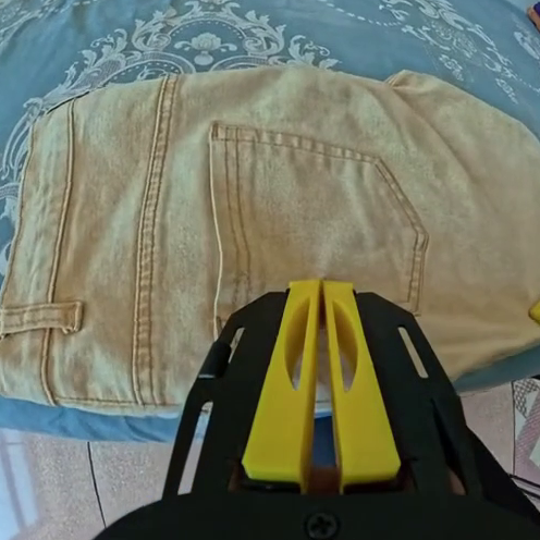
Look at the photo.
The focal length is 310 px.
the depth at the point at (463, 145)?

35.3 centimetres.

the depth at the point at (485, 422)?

96.6 centimetres.

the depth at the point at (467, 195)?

32.2 centimetres.

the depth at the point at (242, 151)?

27.6 centimetres.

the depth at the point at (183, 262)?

23.4 centimetres.

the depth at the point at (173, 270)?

23.1 centimetres.

